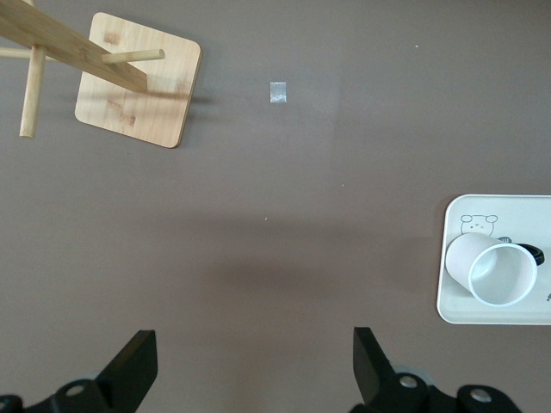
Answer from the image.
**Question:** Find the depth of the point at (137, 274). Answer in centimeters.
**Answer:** 55.2 cm

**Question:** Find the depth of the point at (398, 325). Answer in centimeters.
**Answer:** 56.7 cm

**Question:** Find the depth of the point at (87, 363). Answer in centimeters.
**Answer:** 58.1 cm

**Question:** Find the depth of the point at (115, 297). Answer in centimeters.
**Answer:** 55.9 cm

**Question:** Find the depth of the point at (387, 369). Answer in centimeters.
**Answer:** 11.5 cm

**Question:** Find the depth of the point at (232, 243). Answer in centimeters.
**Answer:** 54.2 cm

